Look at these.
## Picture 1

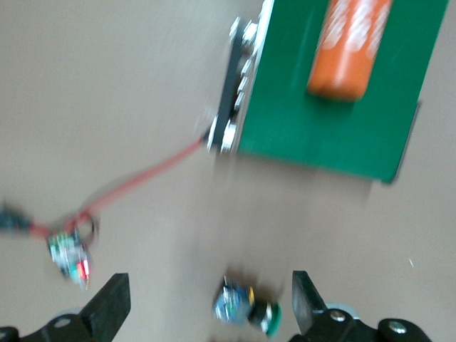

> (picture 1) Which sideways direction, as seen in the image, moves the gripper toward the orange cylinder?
right
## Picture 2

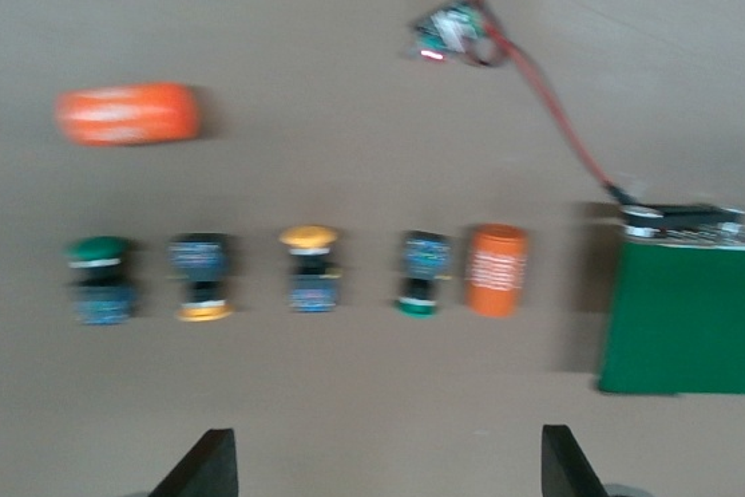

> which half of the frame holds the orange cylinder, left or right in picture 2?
right
